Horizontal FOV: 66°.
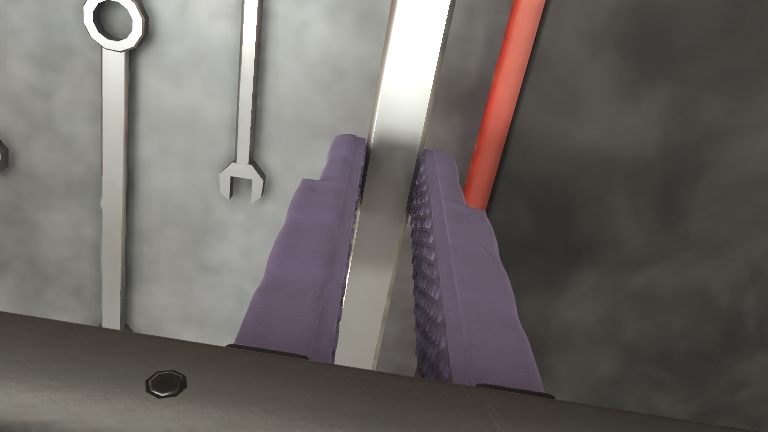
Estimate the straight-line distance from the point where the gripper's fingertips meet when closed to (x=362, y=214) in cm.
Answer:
1.7

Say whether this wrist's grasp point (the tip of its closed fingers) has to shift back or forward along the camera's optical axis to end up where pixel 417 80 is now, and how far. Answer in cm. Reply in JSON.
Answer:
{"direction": "back", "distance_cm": 2.0}

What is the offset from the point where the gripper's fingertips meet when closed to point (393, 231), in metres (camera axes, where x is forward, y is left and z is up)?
(0.003, -0.002, -0.020)

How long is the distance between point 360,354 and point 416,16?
13.0cm

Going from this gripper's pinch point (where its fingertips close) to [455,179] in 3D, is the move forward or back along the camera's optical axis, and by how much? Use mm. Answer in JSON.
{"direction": "back", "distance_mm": 25}

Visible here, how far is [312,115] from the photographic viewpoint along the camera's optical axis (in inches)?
13.33

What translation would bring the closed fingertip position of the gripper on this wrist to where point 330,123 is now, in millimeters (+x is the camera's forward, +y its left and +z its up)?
(133, 33, 39)

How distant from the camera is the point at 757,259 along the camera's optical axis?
0.255 m

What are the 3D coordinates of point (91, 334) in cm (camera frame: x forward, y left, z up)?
(7.6, 3.8, -1.5)

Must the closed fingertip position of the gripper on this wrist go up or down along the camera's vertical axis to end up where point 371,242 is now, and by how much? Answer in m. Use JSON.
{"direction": "down", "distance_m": 0.024}

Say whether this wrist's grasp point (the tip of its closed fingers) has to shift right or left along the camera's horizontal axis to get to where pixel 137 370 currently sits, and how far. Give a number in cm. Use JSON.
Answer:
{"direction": "left", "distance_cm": 3.2}

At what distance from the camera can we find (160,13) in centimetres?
31.6

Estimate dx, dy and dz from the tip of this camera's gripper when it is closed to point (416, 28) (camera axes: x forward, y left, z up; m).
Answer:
(-0.027, -0.008, 0.043)

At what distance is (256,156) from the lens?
0.350m

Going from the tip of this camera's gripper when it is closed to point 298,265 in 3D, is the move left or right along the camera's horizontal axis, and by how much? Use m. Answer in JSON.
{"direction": "left", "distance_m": 0.019}

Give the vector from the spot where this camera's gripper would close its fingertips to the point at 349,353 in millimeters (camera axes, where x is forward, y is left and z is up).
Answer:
(27, 15, -69)

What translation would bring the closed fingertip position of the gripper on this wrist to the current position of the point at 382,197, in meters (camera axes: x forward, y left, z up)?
(-0.003, 0.002, -0.008)

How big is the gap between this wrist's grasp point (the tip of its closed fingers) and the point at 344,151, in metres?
0.028
